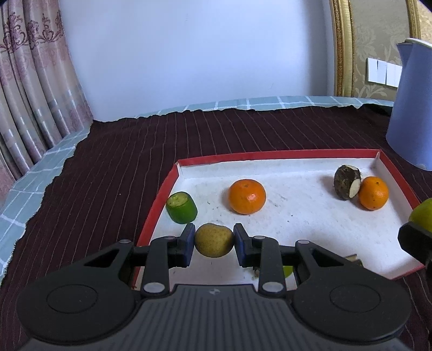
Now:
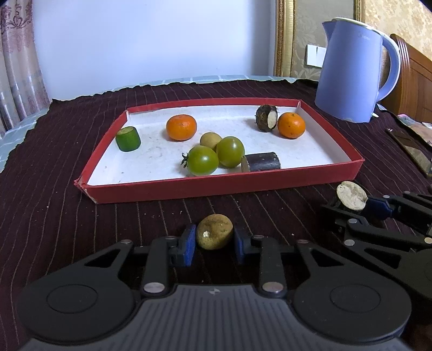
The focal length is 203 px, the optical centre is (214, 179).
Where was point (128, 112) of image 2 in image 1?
[180, 165]
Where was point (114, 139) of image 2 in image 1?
[165, 208]
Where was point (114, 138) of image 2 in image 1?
[165, 206]
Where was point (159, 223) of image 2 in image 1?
hidden
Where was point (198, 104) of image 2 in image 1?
[266, 157]
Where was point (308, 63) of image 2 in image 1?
[369, 79]
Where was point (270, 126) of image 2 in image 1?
[351, 195]
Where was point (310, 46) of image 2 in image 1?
[370, 59]
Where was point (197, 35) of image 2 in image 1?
[249, 47]
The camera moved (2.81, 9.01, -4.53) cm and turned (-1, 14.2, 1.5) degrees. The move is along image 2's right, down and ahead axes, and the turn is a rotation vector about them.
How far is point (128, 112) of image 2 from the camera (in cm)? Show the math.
In image 1: (180, 165)
Lens distortion: too large to triangulate
Depth by eye ≈ 30.6 cm
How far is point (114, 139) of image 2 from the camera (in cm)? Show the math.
In image 1: (165, 208)
Lens distortion: too large to triangulate
Depth by eye ≈ 26.4 cm
